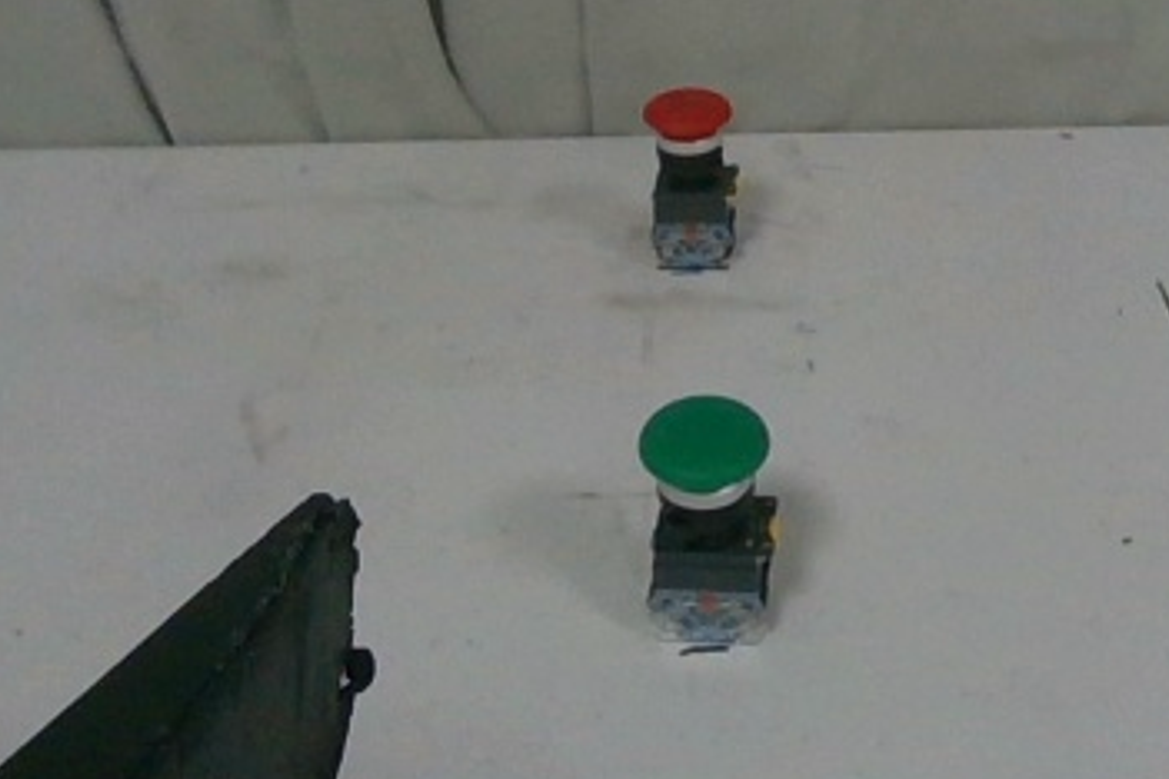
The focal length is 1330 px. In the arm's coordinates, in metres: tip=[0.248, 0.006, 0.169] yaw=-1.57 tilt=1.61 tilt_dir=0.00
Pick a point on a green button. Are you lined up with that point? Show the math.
Green button: at (704, 444)
Going straight down, the gripper lands: below the image
Gap right in the image ≈ -0.024 m
Gap up in the image ≈ 0.225 m
Image right, in the arm's axes = (cos(yaw), sin(yaw)) = (cos(-1.57), sin(-1.57)) = (0.001, -1.000)
Image up, in the arm's axes = (-sin(yaw), cos(yaw)) = (1.000, 0.001)
Move = gap right × image right + gap up × image up = -0.024 × (0.001, -1.000) + 0.225 × (1.000, 0.001) = (0.225, 0.024) m
Target = tip + move = (0.248, 0.006) + (0.225, 0.024) = (0.473, 0.030) m
Distance to move = √(0.225² + 0.024²) = 0.226 m
Lined up (within 0.02 m)? 0.226 ≥ 0.02, so no
